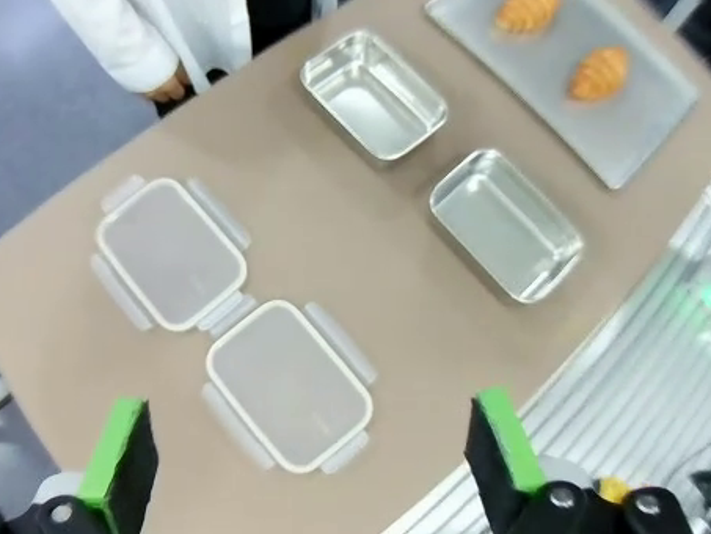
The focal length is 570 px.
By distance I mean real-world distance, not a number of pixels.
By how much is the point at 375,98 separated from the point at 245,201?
0.774ft

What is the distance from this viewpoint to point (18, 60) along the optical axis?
5.683 feet

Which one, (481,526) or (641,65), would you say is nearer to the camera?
(481,526)

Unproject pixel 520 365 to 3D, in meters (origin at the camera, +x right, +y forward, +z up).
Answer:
(0.207, 0.687, -0.123)

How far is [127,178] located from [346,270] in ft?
1.034

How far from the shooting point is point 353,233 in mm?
716

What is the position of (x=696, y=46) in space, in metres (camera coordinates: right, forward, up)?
(1.487, 2.022, 0.927)

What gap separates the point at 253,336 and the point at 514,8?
631mm

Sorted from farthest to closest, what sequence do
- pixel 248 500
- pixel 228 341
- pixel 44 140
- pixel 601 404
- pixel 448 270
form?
1. pixel 44 140
2. pixel 601 404
3. pixel 448 270
4. pixel 228 341
5. pixel 248 500

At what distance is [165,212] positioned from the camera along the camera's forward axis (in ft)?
2.282

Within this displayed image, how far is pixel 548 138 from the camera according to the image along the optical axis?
2.582 feet

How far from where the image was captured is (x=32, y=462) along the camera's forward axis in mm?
1380

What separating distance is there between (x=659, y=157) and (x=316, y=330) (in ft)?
1.958

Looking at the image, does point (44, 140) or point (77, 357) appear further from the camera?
point (44, 140)

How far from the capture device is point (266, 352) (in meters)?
0.663

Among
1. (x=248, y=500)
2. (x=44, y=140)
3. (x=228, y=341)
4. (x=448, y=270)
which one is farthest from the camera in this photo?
(x=44, y=140)

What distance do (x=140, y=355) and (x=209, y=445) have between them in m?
0.136

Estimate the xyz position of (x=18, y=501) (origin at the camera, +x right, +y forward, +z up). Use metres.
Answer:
(-0.955, 1.339, -0.688)

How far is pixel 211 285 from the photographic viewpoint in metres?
0.675

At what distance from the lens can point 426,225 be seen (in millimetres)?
728

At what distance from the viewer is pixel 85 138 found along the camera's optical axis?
1666 millimetres

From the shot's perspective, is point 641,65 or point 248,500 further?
point 641,65

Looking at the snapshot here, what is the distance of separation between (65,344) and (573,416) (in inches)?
28.74
